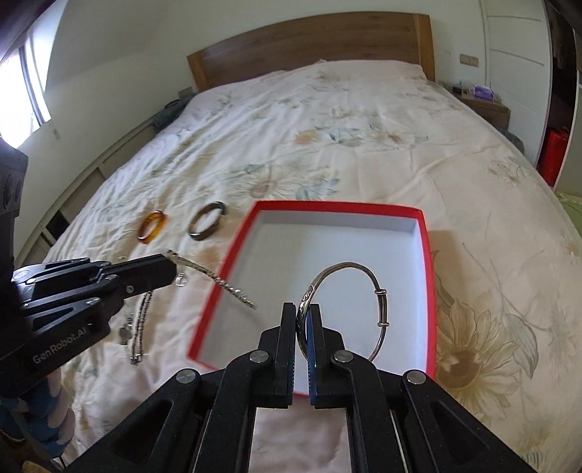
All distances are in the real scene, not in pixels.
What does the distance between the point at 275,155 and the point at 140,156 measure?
2.962 ft

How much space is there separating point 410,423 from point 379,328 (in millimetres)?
168

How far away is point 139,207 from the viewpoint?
48.7 centimetres

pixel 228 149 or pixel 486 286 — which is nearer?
pixel 486 286

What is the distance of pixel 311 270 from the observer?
26.3 cm

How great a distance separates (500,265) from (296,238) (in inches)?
10.17

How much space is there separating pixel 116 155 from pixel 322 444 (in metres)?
2.070

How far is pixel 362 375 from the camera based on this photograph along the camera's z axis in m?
0.065

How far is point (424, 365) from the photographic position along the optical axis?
14.6 cm

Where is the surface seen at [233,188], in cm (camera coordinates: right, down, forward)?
(-10.7, -9.0, 42.2)

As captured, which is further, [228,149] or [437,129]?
[228,149]

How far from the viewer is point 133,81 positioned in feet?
4.405

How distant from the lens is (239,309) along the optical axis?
0.248 meters

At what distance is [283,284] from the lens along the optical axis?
259mm

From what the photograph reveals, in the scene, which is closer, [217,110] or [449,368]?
[449,368]

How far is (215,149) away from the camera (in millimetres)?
592

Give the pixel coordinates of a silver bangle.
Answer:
(344, 295)

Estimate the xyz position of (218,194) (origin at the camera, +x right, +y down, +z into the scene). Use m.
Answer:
(-0.135, -0.079, 0.420)
